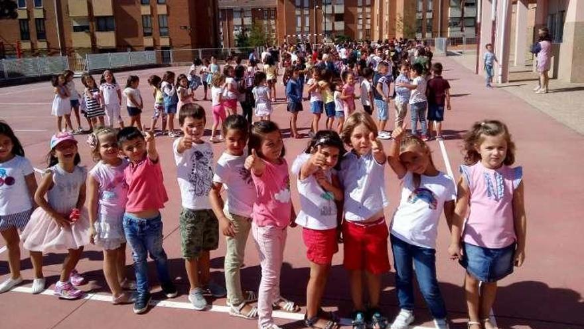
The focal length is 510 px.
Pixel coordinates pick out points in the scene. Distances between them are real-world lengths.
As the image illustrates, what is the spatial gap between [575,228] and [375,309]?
307cm

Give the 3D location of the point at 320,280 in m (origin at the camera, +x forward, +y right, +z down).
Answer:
(3.67, 0.20, 0.83)

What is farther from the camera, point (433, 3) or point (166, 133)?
point (433, 3)

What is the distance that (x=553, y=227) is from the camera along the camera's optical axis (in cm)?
569

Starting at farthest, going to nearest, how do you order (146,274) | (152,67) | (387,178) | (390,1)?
(390,1), (152,67), (387,178), (146,274)

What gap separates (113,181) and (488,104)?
1329 cm

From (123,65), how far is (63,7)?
2231cm

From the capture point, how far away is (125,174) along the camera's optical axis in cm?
416

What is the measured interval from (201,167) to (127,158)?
709 millimetres

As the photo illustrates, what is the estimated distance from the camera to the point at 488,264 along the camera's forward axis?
11.4 ft

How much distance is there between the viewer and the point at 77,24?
5806cm

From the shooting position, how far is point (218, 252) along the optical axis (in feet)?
17.4

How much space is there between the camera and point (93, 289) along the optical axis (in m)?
4.57

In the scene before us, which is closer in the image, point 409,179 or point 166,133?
point 409,179

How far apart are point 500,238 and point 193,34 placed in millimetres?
59023

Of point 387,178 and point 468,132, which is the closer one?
point 468,132

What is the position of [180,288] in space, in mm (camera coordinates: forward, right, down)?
(4539, -981, 1089)

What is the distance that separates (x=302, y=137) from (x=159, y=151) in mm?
3036

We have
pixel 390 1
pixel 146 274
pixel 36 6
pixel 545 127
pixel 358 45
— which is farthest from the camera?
pixel 390 1

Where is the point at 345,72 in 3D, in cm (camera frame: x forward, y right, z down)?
(1084, 113, -194)

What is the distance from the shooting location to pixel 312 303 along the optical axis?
3.75 metres

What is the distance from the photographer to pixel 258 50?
5556 cm

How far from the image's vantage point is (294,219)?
3967mm
